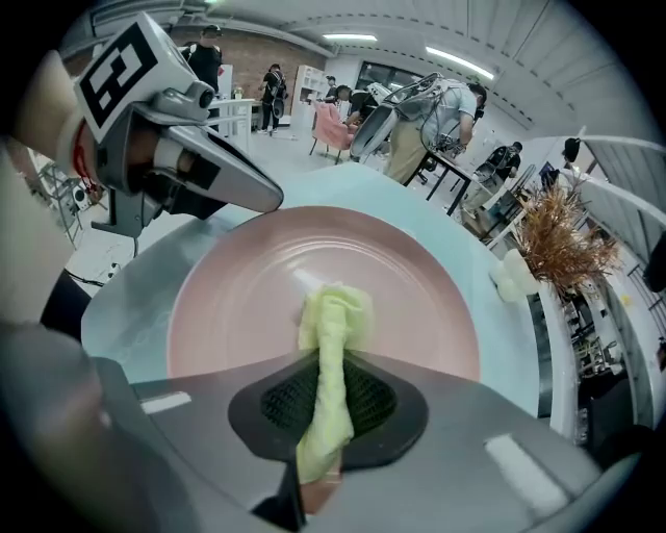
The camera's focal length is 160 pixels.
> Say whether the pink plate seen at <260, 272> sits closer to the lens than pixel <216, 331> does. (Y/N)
N.
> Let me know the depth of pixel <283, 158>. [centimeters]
200.5
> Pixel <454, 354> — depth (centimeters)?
11.5
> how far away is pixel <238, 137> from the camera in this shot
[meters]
2.155
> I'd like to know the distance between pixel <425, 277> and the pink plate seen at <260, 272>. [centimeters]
17.3
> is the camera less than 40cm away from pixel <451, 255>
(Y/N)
Y.
